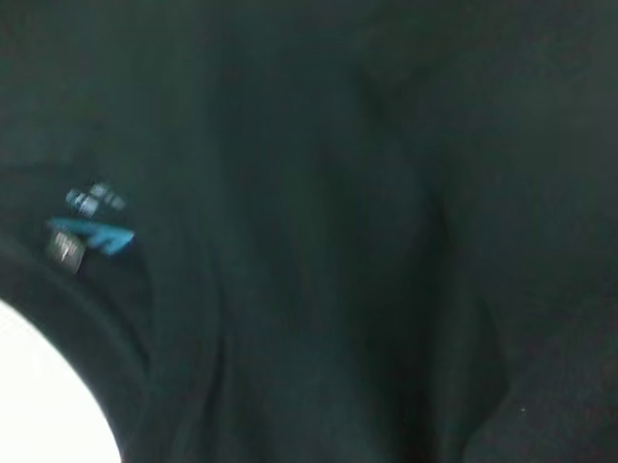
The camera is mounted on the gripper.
<question>what depth is the point at (433,51) at
Give it in centimeters. Leave out the unit.</question>
<answer>25.5</answer>
<question>Can you tell how far the point at (527,15) is from the camera (centimeters)? Leave out the unit.</question>
<answer>23.9</answer>
<question>Give me the depth of the point at (513,128). Give it in centimeters. Leave out the unit.</question>
<answer>23.8</answer>
<question>At what distance from the camera does the point at (581,244) appear (centimeters)? Leave out the unit.</question>
<answer>22.6</answer>
